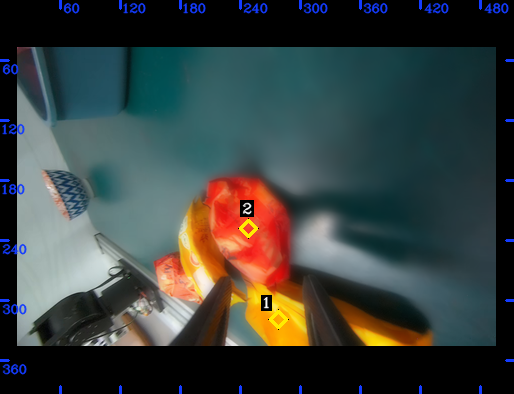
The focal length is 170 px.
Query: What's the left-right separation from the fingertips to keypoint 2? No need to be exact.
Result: 1 cm left
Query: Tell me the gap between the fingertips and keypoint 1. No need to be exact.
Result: 6 cm
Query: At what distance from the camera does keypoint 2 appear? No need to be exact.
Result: 10 cm
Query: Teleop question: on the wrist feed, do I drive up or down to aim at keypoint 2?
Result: up
